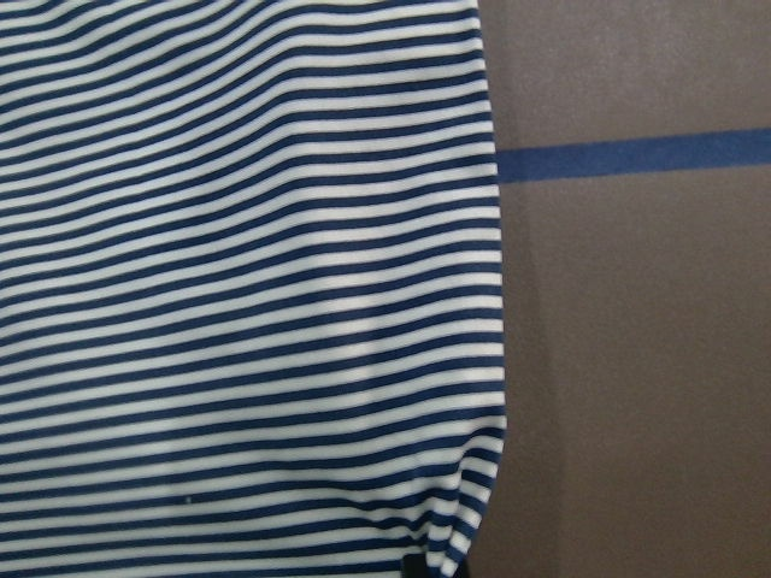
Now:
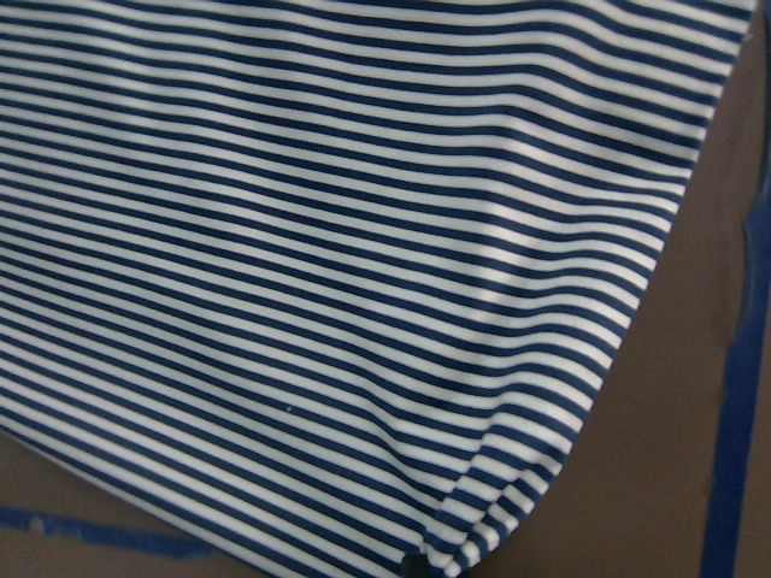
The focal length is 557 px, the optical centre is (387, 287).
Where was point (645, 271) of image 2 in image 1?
moved
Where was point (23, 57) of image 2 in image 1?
out of view
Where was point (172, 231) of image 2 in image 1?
out of view
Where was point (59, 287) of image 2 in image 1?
out of view
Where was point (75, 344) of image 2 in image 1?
out of view
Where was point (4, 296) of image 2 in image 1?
out of view
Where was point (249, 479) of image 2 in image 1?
out of view
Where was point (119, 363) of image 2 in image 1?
out of view
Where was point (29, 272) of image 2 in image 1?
out of view
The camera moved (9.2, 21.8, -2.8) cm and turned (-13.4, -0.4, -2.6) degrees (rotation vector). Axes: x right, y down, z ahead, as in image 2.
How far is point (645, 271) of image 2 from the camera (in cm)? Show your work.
In image 1: it moved, so can't triangulate
Estimated depth: about 19.1 cm
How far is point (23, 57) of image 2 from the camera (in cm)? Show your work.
In image 1: out of view, so can't triangulate
Estimated depth: about 26.0 cm
